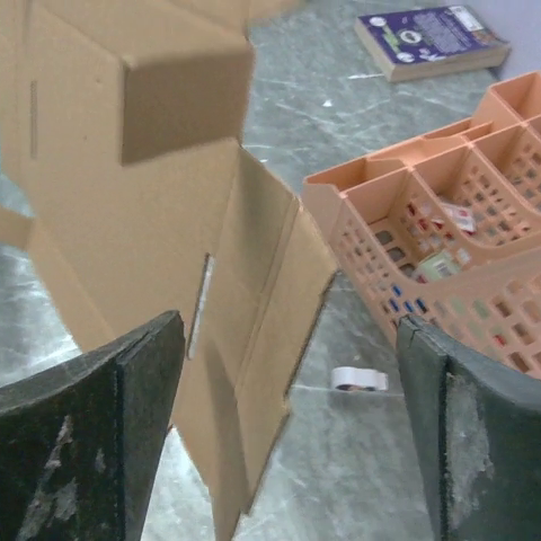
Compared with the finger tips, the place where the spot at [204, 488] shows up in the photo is lower.
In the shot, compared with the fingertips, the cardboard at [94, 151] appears higher.
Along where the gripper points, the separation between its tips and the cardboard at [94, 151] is 9.4 cm.
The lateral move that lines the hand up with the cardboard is 9.9 cm left.
